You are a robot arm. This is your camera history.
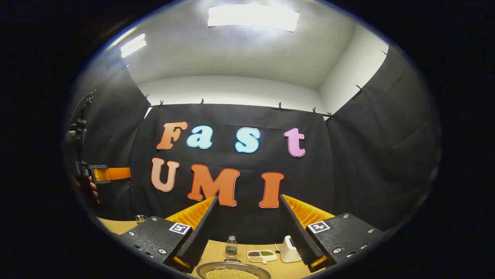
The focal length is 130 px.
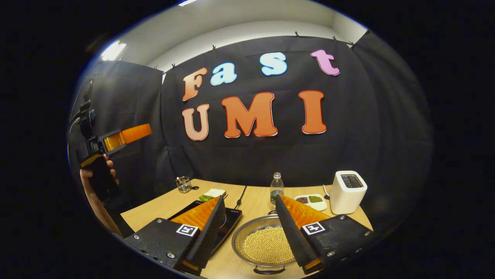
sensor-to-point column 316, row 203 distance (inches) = 19
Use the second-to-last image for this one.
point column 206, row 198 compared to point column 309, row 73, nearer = point column 206, row 198
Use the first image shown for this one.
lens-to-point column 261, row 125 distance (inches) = 39
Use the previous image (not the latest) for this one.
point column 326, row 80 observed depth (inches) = 81
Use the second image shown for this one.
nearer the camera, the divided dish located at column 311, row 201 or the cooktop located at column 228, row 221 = cooktop
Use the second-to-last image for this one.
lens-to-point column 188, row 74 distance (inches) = 91
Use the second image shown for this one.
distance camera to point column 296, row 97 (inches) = 26
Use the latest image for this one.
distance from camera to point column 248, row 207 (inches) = 22
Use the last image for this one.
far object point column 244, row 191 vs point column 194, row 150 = point column 194, row 150
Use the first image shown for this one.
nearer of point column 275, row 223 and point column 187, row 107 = point column 275, row 223
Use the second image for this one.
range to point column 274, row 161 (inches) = 31
